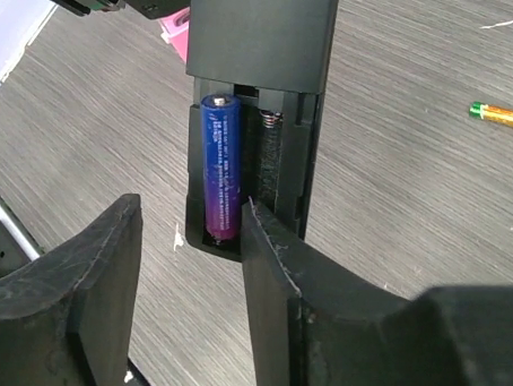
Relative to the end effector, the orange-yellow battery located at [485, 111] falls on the right.
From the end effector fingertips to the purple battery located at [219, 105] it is 0.040 metres.
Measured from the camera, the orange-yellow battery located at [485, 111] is 0.326 metres away.
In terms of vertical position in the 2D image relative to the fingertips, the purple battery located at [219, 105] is further up.
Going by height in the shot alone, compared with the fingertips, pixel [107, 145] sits higher.
